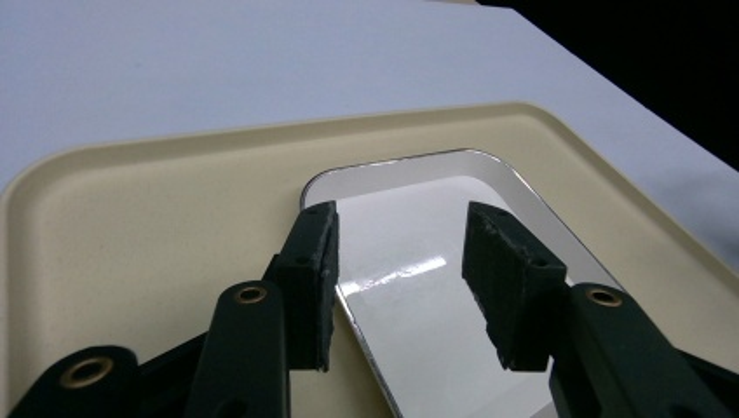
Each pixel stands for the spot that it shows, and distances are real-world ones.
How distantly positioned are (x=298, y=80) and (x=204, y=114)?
0.082m

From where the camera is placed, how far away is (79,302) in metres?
0.150

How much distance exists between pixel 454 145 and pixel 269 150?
0.139m

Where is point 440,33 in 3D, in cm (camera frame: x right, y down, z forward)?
(7.9, -19.8, 42.5)

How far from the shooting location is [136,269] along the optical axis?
0.165m

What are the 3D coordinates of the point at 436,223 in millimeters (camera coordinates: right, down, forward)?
(41, 9, 232)

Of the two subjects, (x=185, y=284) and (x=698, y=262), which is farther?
(x=698, y=262)

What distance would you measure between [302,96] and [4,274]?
197 millimetres

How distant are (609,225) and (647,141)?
17.7cm

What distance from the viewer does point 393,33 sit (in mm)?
391

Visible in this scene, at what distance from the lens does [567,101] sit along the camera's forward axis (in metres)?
0.400

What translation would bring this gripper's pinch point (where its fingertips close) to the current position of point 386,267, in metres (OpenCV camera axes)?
(-0.001, 0.023, 0.089)

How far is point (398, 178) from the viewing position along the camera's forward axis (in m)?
0.238

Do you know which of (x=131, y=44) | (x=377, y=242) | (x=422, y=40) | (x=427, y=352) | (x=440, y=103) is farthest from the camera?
(x=422, y=40)

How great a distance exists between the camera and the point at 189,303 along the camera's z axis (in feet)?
0.532

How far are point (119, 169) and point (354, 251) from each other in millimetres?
127

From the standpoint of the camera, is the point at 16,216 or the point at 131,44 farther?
the point at 131,44

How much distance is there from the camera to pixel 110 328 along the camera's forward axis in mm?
148

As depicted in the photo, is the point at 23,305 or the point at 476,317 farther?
the point at 476,317

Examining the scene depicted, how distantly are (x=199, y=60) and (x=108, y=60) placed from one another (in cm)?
5.6

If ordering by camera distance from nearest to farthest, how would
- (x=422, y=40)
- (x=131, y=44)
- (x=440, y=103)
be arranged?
(x=131, y=44) → (x=440, y=103) → (x=422, y=40)

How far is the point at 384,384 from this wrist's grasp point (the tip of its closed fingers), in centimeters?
6.8

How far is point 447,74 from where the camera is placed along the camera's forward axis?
1.204 feet

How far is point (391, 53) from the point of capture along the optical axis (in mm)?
363

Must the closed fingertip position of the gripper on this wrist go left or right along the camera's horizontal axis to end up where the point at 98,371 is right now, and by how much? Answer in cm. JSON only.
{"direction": "left", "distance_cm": 5.0}

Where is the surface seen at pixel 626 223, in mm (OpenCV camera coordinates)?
(196, 11, 287)

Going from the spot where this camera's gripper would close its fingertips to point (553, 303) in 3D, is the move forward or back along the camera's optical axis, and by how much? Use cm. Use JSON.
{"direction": "back", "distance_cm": 4.0}
